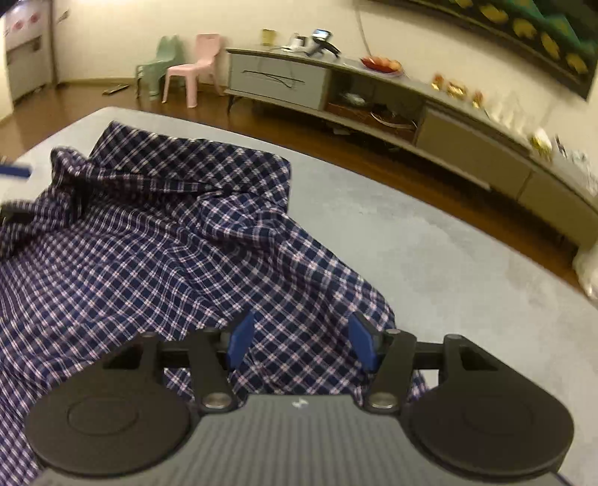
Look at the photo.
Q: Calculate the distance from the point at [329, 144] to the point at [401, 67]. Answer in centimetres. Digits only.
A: 62
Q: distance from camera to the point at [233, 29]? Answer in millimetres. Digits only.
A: 1404
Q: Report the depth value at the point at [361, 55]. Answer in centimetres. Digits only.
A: 127
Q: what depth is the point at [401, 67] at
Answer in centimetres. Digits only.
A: 119
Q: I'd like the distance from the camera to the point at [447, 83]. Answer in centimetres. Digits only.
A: 116
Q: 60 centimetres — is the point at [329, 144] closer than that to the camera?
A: no
